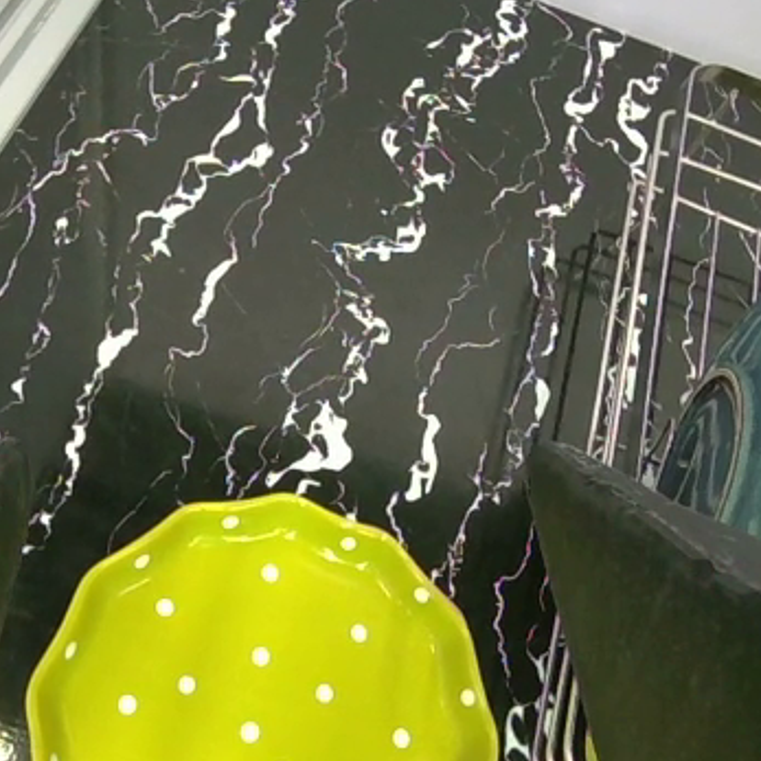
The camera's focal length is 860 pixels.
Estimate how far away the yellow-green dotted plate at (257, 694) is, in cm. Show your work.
True size: about 19.2 cm
Opposite edges: (31, 685), (481, 685)
Size in the image = 481 - 31 = 450 px
Depth = focal length * true size / size in the image = 860 * 19.2 / 450 = 36.7 cm
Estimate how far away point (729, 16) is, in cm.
62.2
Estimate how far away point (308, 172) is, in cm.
53.7
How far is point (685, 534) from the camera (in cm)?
9.9
